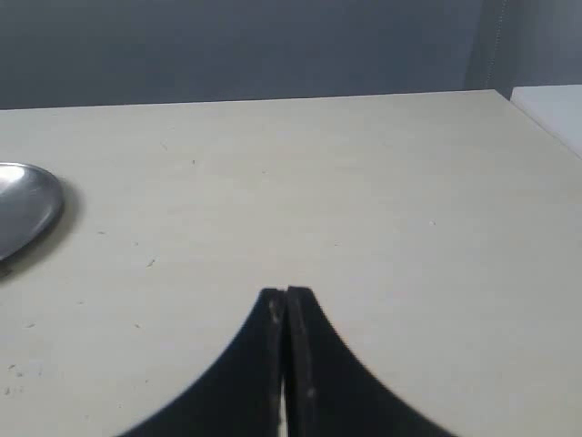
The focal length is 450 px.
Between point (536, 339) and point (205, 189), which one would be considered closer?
point (536, 339)

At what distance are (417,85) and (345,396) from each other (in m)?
0.932

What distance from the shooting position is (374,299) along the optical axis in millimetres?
343

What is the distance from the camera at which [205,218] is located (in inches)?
17.04

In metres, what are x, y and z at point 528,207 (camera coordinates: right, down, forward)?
(0.230, 0.007, 0.436)

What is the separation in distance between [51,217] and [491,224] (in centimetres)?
40.6

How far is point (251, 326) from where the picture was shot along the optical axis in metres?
0.093

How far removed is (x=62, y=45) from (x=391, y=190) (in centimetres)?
66.5

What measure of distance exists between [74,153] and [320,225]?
32.3cm

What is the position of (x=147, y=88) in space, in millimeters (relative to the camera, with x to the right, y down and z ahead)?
(-271, -211, 860)

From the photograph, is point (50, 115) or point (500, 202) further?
point (50, 115)

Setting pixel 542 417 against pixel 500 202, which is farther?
pixel 500 202

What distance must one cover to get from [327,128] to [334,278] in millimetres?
270

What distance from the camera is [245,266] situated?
0.377 metres

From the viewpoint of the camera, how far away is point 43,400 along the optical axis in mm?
282

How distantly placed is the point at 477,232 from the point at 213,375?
1.240 feet

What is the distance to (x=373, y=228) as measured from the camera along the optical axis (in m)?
0.415

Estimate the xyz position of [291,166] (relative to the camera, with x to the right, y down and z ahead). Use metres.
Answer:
(0.002, -0.038, 0.509)

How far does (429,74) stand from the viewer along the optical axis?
916 millimetres

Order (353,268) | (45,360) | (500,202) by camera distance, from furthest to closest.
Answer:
(500,202) → (353,268) → (45,360)

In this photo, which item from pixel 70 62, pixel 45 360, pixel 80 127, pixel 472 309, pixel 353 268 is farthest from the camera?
pixel 70 62

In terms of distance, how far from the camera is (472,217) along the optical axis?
0.426 metres

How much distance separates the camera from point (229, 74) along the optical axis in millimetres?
860
